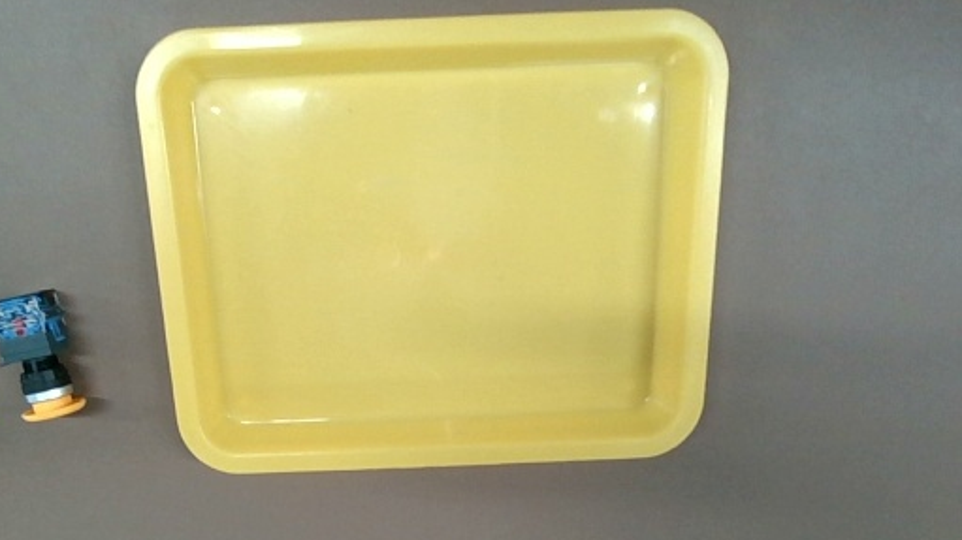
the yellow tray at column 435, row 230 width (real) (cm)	33.2
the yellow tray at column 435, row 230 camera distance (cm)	45.5
